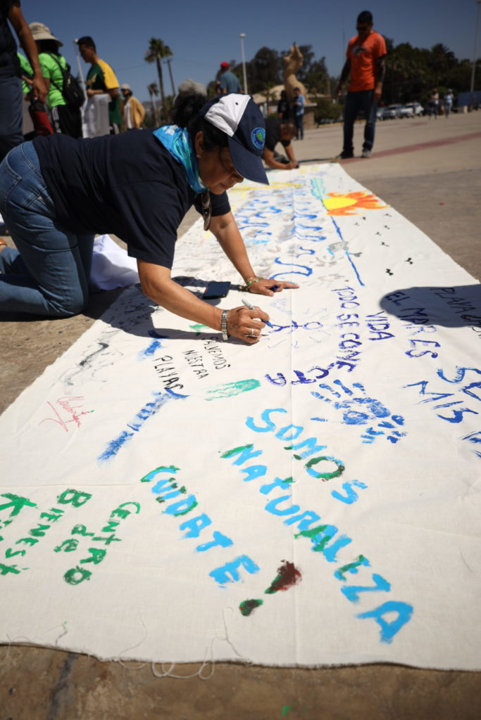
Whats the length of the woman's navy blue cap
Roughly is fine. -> 1 ft
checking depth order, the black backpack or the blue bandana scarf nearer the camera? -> the blue bandana scarf
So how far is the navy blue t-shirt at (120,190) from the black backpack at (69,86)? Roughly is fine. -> 8 ft
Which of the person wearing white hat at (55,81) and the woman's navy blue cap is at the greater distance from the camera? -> the person wearing white hat
